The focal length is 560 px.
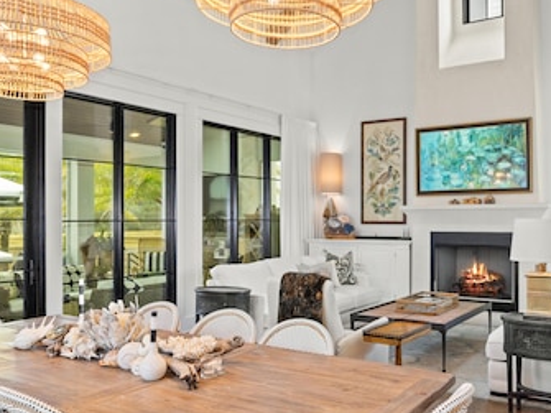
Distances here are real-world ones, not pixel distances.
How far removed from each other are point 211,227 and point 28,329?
428cm

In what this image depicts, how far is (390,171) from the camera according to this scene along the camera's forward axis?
25.9ft

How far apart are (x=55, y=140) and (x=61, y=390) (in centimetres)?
379

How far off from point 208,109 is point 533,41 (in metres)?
3.98

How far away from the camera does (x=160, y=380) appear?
2.19 m

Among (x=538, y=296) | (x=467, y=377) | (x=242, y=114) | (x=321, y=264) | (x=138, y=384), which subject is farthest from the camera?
(x=242, y=114)

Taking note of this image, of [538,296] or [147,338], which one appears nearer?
[147,338]

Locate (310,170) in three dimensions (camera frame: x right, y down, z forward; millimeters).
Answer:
(543, -540, 8342)

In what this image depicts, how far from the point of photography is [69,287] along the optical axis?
563cm

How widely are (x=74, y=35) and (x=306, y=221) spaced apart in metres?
5.64

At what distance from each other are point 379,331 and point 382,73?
499 cm

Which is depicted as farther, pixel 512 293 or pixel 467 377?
pixel 512 293

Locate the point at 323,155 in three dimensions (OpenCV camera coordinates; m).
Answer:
(0.74, -0.76, 8.34)

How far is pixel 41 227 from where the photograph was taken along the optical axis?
17.5 feet

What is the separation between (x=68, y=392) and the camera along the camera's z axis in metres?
2.09

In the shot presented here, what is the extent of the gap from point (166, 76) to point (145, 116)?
20.6 inches

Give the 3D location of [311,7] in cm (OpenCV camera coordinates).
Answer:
(15, -80, 225)

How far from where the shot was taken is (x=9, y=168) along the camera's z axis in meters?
5.20

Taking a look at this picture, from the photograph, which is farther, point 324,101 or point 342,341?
point 324,101

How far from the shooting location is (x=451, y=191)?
274 inches

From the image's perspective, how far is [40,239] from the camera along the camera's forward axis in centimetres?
534

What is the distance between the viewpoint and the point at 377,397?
189cm

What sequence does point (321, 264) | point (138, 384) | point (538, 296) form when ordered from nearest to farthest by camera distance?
point (138, 384) → point (538, 296) → point (321, 264)
